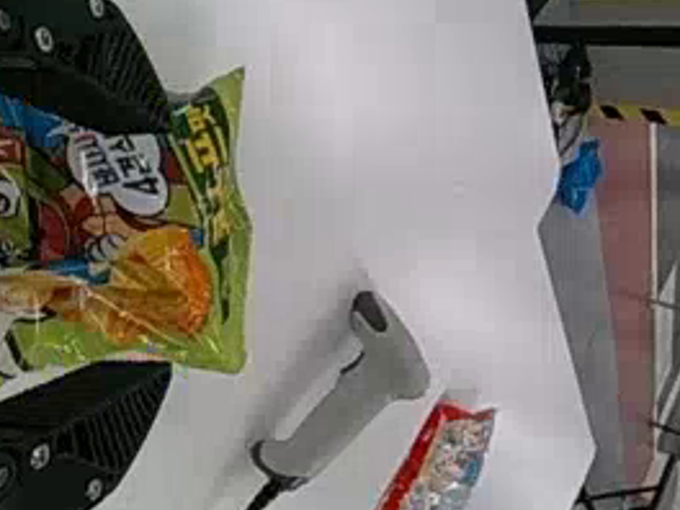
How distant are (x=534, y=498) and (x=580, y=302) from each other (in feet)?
8.05

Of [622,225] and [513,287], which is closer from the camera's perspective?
[513,287]

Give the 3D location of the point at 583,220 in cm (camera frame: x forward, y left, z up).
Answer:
(299.7, -133.4, 19.1)

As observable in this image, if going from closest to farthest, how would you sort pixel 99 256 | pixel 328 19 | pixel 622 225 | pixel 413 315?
pixel 99 256 → pixel 328 19 → pixel 413 315 → pixel 622 225

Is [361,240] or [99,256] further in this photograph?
[361,240]

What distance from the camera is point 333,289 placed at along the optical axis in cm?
44.5

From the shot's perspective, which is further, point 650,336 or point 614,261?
point 650,336

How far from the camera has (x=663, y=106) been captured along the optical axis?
232.6 centimetres

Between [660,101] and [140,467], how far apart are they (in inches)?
102.19

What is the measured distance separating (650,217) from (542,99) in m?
3.92

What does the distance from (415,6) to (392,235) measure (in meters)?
0.19

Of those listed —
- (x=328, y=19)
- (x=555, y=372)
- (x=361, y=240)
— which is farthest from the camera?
(x=555, y=372)

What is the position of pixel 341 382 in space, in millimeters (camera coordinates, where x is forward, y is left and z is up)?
(439, -2, -100)

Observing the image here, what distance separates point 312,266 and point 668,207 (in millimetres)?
4716

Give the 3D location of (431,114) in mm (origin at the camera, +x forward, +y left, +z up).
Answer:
(480, -80, 122)

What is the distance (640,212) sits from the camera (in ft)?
12.33

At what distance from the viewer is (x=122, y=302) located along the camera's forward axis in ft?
0.80

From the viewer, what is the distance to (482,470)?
32.69 inches

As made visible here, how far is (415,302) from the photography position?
21.42 inches

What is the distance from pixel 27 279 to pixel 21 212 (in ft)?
0.09

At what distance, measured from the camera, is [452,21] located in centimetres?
46.8

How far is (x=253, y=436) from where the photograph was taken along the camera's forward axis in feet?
1.38

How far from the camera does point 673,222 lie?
453.5cm
